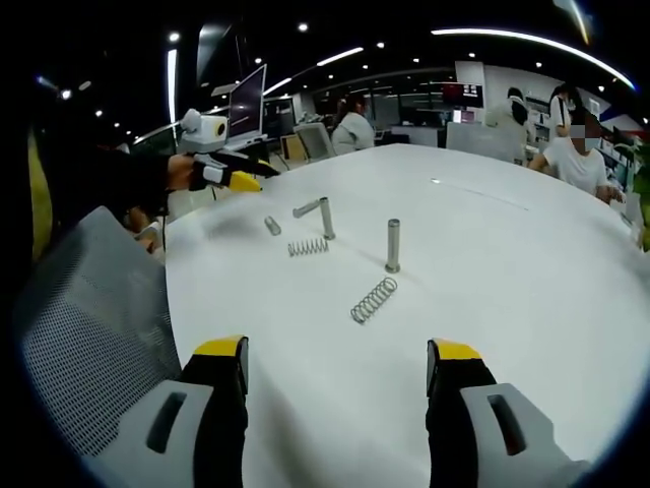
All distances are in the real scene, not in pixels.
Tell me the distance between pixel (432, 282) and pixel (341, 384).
13.6 cm
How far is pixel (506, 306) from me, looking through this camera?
15.5 cm
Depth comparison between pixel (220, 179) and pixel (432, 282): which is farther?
pixel (220, 179)
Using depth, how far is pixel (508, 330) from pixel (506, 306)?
3.1 cm
